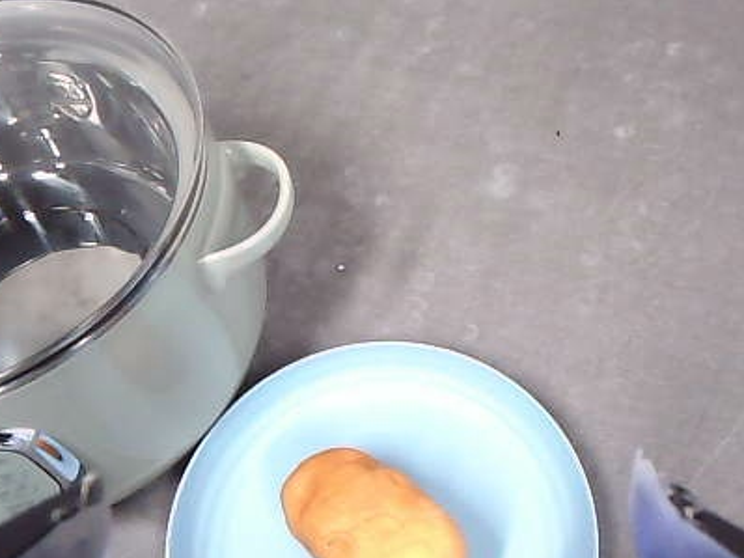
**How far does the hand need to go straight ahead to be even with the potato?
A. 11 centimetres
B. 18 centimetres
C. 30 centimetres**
B

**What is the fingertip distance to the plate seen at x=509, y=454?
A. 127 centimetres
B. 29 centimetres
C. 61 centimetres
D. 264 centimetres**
B

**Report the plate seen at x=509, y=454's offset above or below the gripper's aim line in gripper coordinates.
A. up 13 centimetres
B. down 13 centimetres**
B

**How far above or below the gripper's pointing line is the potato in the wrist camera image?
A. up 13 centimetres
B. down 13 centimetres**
B

